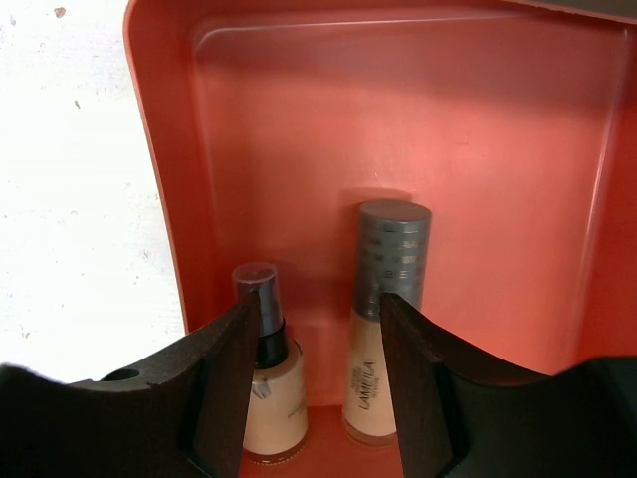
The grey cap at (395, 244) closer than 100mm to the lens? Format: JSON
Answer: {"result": false}
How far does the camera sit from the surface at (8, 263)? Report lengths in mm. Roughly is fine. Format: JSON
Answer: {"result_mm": 220}
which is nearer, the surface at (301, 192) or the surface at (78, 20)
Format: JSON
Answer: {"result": "surface at (301, 192)"}
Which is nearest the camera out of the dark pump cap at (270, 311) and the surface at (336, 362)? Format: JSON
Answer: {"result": "dark pump cap at (270, 311)"}
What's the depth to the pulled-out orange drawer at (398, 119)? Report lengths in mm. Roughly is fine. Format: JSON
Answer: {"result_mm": 161}
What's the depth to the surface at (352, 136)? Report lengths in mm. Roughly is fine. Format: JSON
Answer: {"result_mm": 162}
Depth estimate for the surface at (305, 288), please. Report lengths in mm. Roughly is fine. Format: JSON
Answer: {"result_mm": 183}
